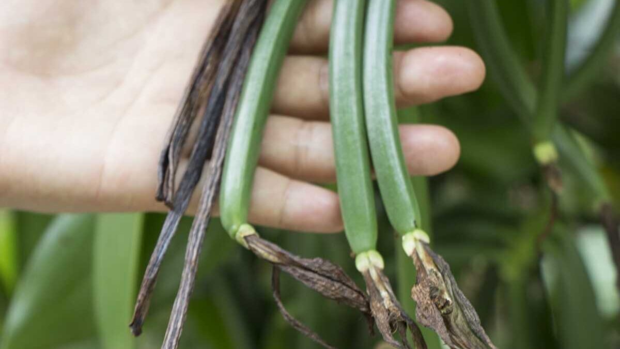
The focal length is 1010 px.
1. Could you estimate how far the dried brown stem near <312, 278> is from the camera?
roughly 33.6cm
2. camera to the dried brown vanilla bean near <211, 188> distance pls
roughly 36.3cm
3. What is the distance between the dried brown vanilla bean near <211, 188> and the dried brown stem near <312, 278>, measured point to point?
roughly 5.4cm
